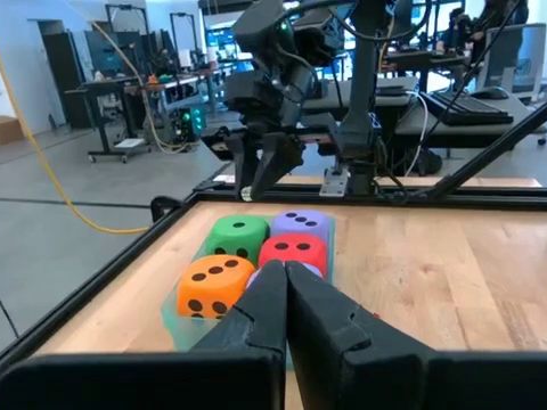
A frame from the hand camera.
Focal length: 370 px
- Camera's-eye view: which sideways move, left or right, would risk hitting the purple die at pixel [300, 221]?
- right
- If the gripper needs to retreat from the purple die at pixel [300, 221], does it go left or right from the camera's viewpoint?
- left
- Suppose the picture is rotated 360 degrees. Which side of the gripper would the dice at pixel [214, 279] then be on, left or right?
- left
